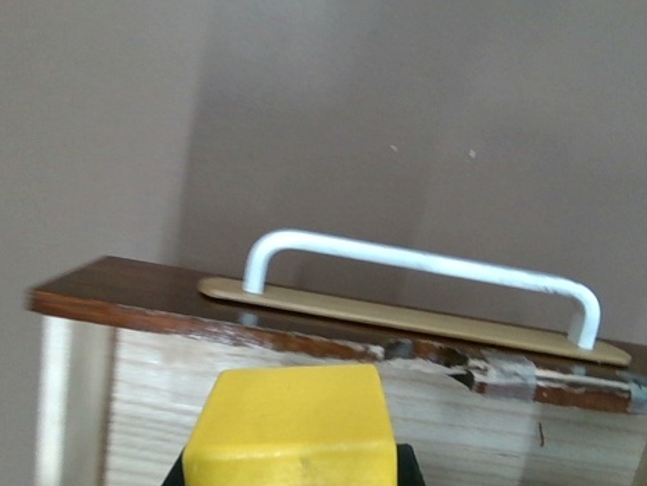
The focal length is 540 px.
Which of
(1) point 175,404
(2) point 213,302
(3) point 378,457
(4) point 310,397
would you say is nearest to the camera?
(3) point 378,457

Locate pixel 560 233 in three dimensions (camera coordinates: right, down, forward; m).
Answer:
(0.172, -0.006, 0.387)

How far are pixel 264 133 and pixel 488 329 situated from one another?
8.10 inches

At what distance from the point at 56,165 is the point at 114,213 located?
0.164 ft

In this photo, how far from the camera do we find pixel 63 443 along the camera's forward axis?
9.36 inches

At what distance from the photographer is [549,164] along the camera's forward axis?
37.7 centimetres

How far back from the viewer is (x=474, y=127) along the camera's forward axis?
37.2cm

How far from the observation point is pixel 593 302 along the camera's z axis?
242 mm

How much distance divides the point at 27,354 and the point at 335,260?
0.244m

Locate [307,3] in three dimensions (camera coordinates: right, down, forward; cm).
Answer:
(-1.0, -15.5, 35.6)

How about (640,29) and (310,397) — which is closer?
(310,397)

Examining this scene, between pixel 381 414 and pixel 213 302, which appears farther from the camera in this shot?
pixel 213 302

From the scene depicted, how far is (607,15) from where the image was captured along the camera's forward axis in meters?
0.357

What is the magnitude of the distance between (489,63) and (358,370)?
279 mm

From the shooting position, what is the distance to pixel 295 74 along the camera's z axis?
14.38 inches

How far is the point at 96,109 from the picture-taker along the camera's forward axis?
370mm

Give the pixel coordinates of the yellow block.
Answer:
[290, 472]

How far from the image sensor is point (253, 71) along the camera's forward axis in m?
0.365
